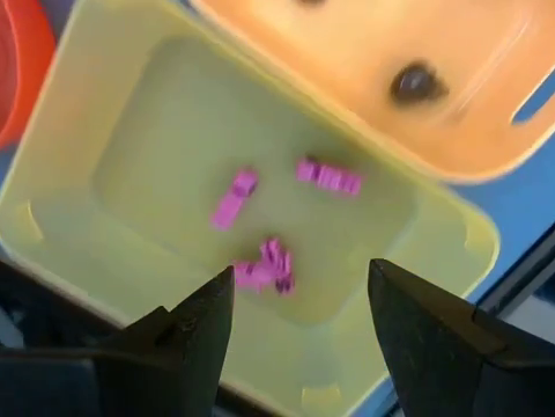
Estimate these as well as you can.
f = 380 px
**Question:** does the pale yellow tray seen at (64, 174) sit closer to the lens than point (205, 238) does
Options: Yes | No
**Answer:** Yes

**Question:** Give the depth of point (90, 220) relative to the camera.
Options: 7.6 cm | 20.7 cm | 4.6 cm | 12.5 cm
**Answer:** 20.7 cm

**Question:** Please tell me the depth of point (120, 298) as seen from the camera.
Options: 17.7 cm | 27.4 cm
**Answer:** 17.7 cm

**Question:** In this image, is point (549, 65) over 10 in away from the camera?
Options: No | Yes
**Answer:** No

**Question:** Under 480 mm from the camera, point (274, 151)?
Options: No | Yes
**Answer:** Yes

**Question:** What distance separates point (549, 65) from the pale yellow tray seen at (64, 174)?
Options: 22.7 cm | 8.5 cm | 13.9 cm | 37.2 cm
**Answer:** 22.7 cm

